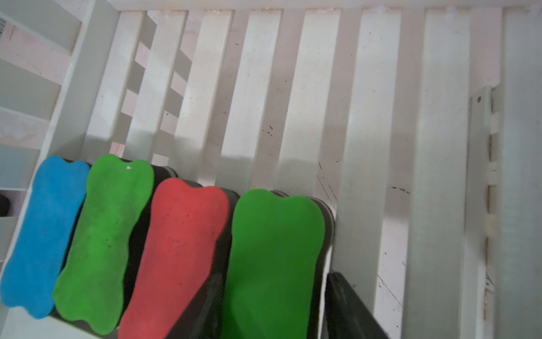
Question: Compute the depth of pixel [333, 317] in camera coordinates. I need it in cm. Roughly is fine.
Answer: 8 cm

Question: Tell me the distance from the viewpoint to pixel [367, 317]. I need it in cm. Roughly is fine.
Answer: 7 cm

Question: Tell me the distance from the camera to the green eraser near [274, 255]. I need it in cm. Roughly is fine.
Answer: 9 cm

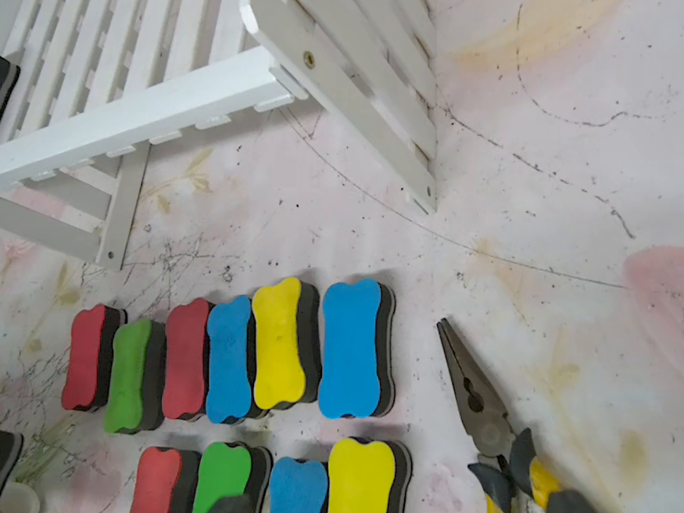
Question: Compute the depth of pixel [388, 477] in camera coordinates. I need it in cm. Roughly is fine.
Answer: 26 cm

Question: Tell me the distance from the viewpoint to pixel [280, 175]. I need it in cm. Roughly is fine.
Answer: 40 cm

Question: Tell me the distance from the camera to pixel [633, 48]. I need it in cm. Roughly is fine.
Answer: 28 cm

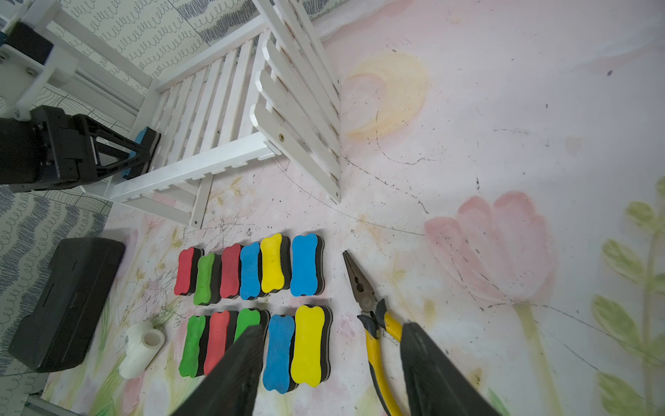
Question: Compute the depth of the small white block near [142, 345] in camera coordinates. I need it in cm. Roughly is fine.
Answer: 35 cm

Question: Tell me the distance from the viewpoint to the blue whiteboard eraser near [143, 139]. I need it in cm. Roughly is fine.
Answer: 31 cm

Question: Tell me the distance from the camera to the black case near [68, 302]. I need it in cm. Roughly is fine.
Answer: 45 cm

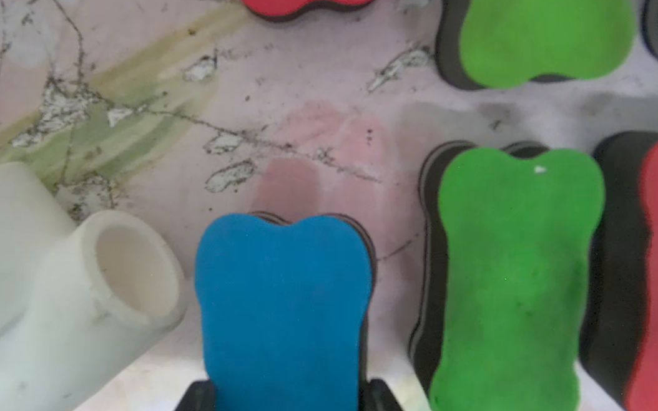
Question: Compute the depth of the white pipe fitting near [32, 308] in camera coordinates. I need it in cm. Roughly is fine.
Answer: 9 cm

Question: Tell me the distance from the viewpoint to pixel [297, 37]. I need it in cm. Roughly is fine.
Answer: 11 cm

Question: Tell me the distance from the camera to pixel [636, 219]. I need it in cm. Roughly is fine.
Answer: 11 cm

